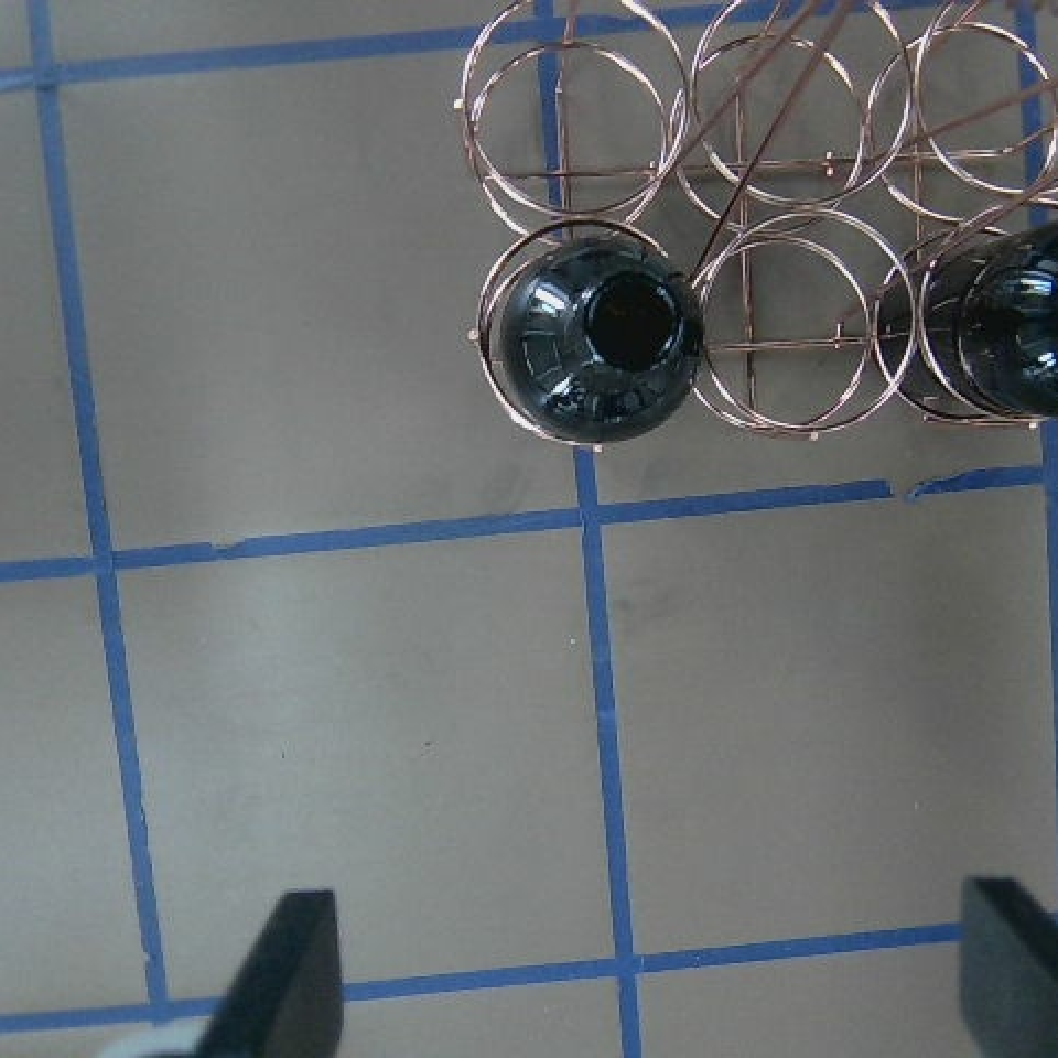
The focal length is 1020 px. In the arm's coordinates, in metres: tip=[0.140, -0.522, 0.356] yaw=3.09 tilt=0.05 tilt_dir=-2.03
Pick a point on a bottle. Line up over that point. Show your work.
Bottle: pixel (602, 325)
Where the gripper would land: (579, 611)
Gap right in the picture ≈ 0.001 m
Gap up in the picture ≈ 0.105 m
Picture right, in the arm's axes = (cos(yaw), sin(yaw)) = (cos(3.09), sin(3.09)) = (-0.999, 0.052)
Picture up, in the arm's axes = (-sin(yaw), cos(yaw)) = (-0.052, -0.999)
Move = gap right × picture right + gap up × picture up = 0.001 × (-0.999, 0.052) + 0.105 × (-0.052, -0.999) = (-0.006, -0.105) m
New position = tip + move = (0.140, -0.522) + (-0.006, -0.105) = (0.134, -0.627) m
Length of the move = √((-0.006)² + (-0.105)²) = 0.105 m
Already lined up (within 0.02 m)? 0.105 ≥ 0.02, so no
